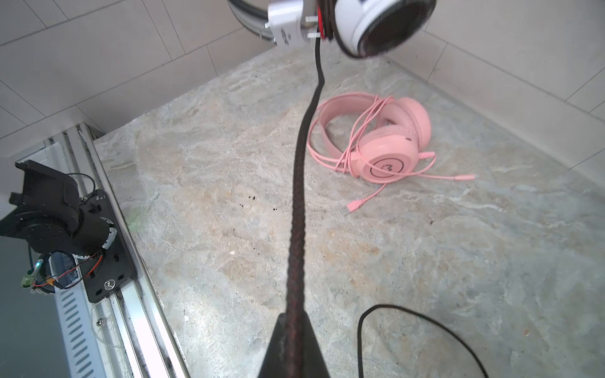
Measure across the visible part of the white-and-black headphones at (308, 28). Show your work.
Physical span ≈ 16.2 cm
Opposite edges: (247, 28), (418, 28)
Span in the image = 418 − 247 = 171 px
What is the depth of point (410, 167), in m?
0.35
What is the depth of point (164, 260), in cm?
36.4
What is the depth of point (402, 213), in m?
0.38
